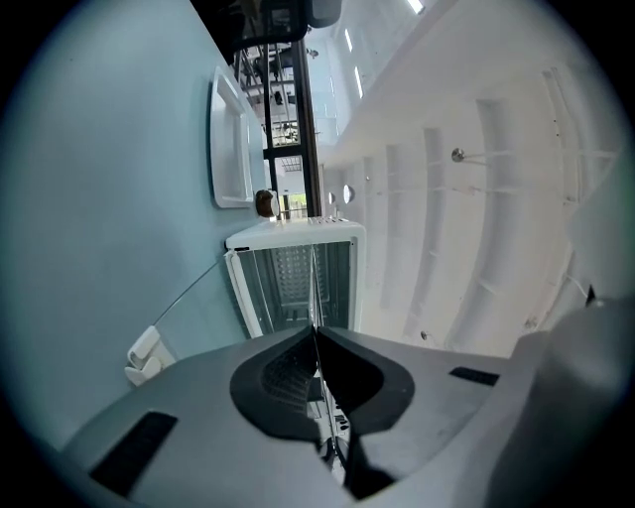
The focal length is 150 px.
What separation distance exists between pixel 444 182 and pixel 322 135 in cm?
387.5

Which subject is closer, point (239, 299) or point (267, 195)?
point (239, 299)

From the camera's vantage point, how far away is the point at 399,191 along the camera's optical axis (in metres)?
3.510

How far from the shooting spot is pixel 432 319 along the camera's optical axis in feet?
9.494

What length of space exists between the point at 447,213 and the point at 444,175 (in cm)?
77.2

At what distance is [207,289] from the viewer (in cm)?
21.0

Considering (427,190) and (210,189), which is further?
(427,190)

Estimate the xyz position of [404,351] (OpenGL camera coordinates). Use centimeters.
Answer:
(4.5, -5.0, -6.2)

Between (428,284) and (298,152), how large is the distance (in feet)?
12.626

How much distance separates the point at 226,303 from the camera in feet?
0.856

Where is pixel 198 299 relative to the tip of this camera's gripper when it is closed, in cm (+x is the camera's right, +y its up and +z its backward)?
(-18.1, -1.3, -7.4)

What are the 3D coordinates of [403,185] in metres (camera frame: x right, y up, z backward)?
(2.237, 1.784, -3.326)

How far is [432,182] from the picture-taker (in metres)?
2.545

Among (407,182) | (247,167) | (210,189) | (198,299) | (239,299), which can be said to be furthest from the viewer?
(407,182)

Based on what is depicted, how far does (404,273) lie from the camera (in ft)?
12.576

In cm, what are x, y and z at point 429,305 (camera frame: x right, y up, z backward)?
(273.1, -122.1, -302.2)

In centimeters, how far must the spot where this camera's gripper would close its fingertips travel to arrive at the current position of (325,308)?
48.0

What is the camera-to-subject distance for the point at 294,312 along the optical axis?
55.3 cm

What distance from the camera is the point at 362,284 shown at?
0.973 ft

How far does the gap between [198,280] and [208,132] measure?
10.71 inches

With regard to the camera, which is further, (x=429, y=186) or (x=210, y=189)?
(x=429, y=186)

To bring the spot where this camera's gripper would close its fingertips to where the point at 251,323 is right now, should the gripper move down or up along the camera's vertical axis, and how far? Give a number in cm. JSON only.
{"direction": "down", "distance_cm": 10.3}

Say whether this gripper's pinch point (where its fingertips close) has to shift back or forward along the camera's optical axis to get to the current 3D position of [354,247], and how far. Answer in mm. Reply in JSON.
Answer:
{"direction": "forward", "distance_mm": 161}

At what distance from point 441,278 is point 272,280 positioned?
11.833 ft

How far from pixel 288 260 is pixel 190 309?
38.1 cm

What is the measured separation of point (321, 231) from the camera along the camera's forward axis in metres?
0.256

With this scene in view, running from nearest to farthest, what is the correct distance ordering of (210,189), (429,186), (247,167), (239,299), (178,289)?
(178,289) < (210,189) < (239,299) < (247,167) < (429,186)
